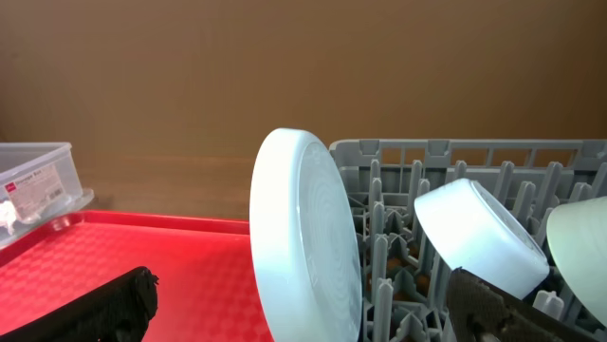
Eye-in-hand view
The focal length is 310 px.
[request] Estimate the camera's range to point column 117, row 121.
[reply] 28.7 in
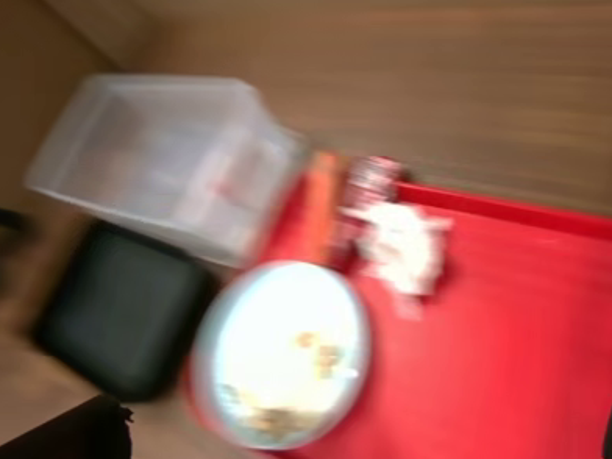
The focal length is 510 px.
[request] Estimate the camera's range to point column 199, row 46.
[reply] 34.5 in
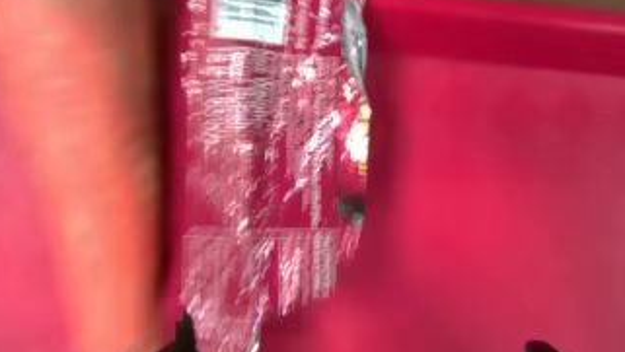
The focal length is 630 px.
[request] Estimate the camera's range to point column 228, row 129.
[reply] 6.1 in
